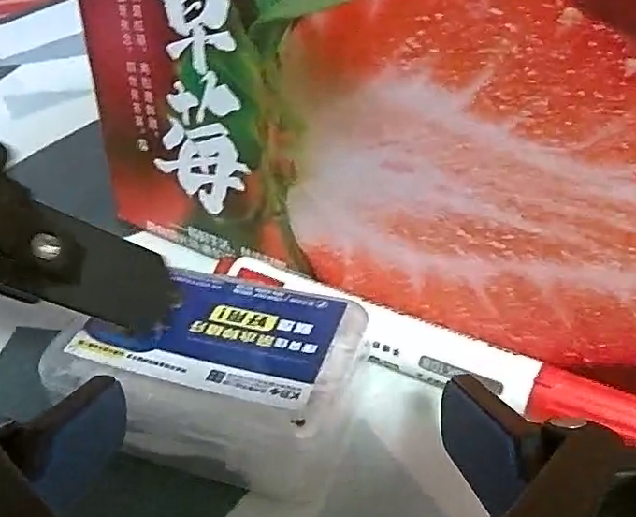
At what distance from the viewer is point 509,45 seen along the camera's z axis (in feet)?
0.48

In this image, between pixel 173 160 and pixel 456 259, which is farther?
pixel 173 160

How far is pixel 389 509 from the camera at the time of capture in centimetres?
16.3

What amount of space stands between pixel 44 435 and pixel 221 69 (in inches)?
5.11

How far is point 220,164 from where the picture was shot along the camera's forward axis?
218 mm

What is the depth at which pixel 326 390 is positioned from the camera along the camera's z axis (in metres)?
0.16

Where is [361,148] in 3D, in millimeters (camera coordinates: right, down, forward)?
(12, -29, 184)

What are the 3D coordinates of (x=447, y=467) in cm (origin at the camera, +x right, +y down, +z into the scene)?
(3.3, 5.4, 17.2)

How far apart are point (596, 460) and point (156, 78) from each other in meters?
0.18

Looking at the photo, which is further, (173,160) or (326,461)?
(173,160)

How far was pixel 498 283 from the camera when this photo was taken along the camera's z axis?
181mm

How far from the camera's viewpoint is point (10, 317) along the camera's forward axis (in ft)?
0.73

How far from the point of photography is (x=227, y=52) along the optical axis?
0.629 ft

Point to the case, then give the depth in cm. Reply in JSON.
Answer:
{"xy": [213, 374], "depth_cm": 16.6}

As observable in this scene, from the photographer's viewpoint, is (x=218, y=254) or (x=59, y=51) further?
(x=59, y=51)

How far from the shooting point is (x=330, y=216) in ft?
0.67

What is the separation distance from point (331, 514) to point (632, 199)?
0.10 m

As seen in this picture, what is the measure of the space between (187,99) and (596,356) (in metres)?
0.14
